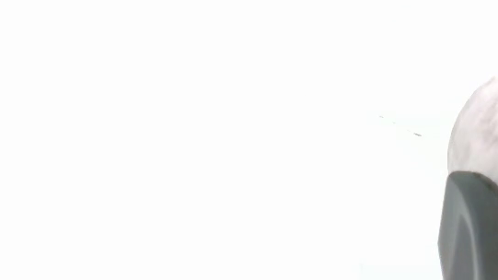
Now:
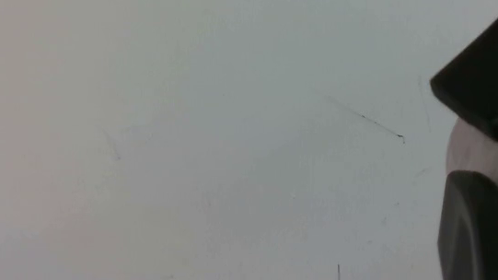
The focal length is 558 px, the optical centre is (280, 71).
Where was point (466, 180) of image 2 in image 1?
on the gripper
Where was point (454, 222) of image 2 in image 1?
on the gripper
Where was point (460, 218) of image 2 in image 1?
on the gripper
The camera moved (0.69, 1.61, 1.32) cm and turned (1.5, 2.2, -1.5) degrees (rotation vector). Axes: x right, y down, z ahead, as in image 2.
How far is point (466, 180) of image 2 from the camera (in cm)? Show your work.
Same point in image 1: it moves with the camera, so can't triangulate
Estimated depth ≈ 10.8 cm
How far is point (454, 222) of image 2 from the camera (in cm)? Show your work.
Same point in image 1: it moves with the camera, so can't triangulate
Estimated depth ≈ 10.8 cm
